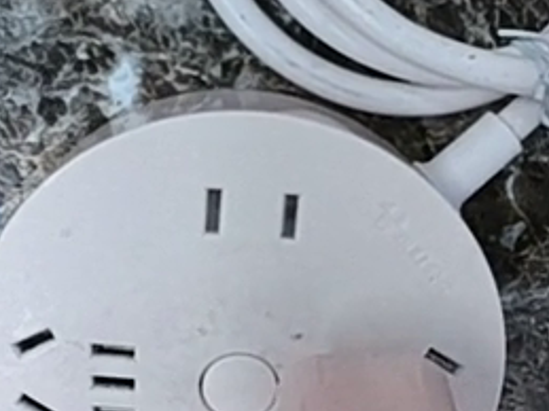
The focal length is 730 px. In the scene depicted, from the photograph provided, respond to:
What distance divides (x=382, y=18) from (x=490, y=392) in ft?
0.241

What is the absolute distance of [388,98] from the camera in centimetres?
13.7

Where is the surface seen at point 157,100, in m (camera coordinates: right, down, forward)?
(-0.023, -0.021, 0.142)

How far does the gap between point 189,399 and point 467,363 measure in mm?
52

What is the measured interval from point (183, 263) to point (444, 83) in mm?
58

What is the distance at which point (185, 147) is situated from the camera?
116mm

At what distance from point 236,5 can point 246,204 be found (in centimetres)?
4.0

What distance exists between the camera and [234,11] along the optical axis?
0.436 feet

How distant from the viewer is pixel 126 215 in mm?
118

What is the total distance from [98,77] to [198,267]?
0.151 ft

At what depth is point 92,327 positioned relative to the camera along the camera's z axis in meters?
0.123

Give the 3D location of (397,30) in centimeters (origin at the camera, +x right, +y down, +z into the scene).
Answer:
(2.1, -3.1, 12.3)

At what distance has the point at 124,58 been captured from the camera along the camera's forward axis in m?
0.140

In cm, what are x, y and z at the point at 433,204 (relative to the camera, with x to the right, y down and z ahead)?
(2.7, 0.0, 12.1)

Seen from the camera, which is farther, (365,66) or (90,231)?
(365,66)

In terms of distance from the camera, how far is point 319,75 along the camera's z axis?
136mm

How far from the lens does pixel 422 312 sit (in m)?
0.127

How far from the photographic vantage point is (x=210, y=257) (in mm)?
121
